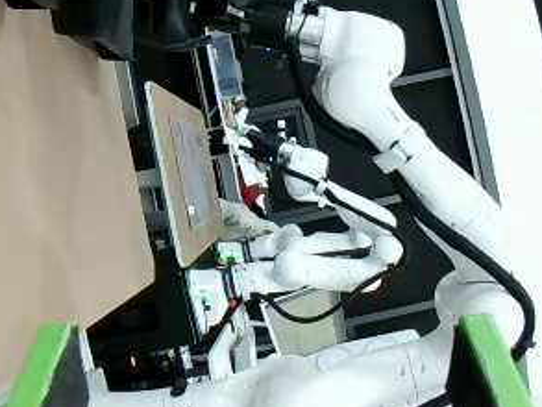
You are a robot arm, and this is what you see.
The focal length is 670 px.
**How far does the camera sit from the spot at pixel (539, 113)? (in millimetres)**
4577 mm

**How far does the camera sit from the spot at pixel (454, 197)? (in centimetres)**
93 cm

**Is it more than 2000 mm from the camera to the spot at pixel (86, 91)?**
no

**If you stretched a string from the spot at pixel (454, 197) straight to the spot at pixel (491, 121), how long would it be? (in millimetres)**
3954 mm

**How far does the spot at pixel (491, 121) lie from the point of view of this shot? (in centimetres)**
461 cm

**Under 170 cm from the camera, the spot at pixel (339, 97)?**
yes

